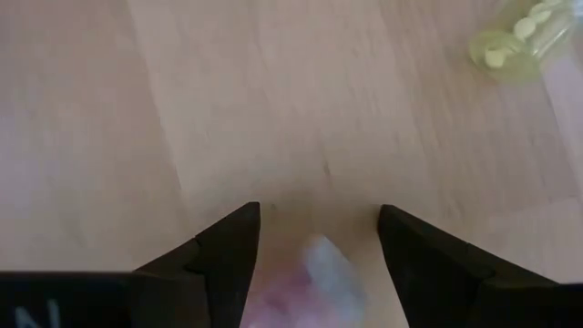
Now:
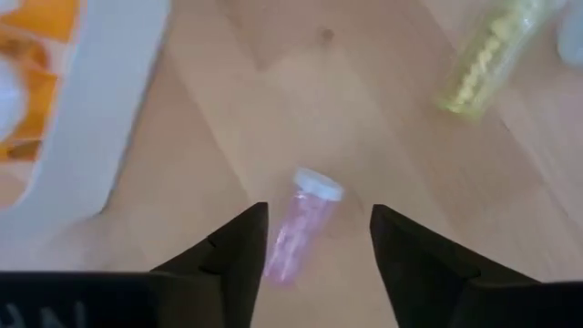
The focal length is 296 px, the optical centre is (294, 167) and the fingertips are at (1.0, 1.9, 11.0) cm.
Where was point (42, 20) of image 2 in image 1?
out of view
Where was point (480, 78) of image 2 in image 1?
[553, 14]
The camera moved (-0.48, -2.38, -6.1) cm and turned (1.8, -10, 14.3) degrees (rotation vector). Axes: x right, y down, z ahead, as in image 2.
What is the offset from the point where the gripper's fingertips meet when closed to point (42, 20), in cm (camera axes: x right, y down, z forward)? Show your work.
Same point in image 1: out of view, so can't triangulate
Estimated depth ~ 15.8 cm
Right of the camera ~ -13.6 cm
Down from the camera ~ -7.9 cm
From the fingertips = (right, down, depth) - fingertips = (-13.6, -7.9, 15.8) - (1.0, 1.9, 11.0) = (-14.6, -9.8, 4.8) cm
Between the fingers? no
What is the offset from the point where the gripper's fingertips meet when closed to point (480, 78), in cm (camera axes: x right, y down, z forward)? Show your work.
Same point in image 1: (553, 14)
Lens distortion: small
Without the rotation = (553, 14) rotated by (-1.8, 10, -14.3) degrees = (597, -76)
Shift in y = -76 - 78 = -154 px
Pixels from centre = -76 - 167 = -243 px
Depth = (focal length * move down - pixels from centre * move ahead) / shift = (296 * (-2.38) - (-243) * (-6.1)) / (-154) = (-704.48 - 1482.3) / (-154) = -2186.78 / (-154) = 14.2 cm
Right of the camera ~ 9.1 cm
Down from the camera ~ -4.3 cm
From the fingertips = (right, down, depth) - fingertips = (9.1, -4.3, 14.2) - (1.0, 1.9, 11.0) = (8.1, -6.2, 3.2) cm
Between the fingers? no
